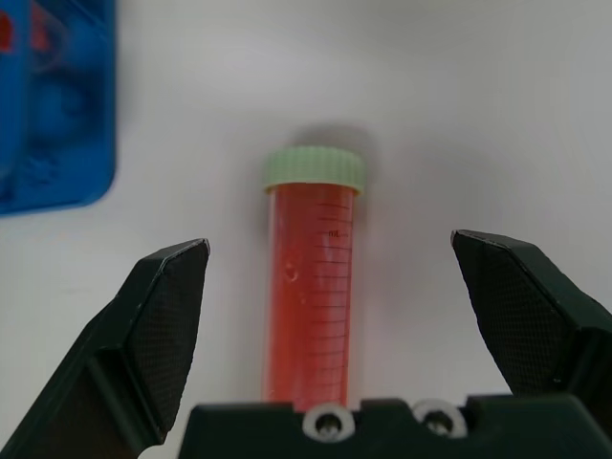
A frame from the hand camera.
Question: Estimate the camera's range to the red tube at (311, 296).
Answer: around 12.3 cm

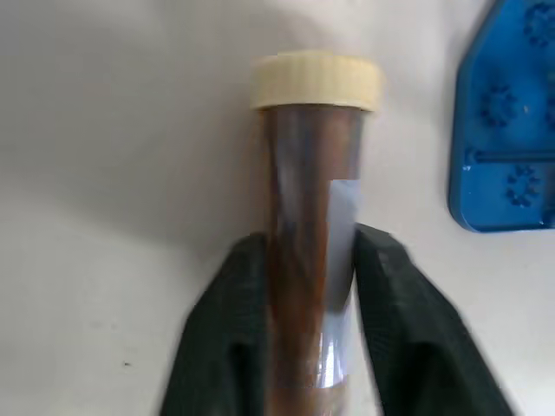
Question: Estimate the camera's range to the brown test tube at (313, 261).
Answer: around 8.5 cm

